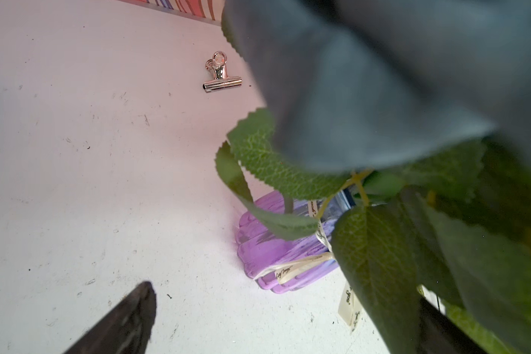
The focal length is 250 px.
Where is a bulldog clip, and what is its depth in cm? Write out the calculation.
Pixel: (221, 73)
Endpoints: (215, 52), (223, 88)
Apparent span = sqrt((223 - 215)**2 + (88 - 52)**2) = 37 px
Real span ~ 5.6 cm
Distance from the camera = focal length * real span / apparent span = 250 * 5.6 / 37 = 37.8 cm
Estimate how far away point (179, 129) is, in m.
0.355
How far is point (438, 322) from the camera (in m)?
0.072
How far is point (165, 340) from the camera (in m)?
0.252
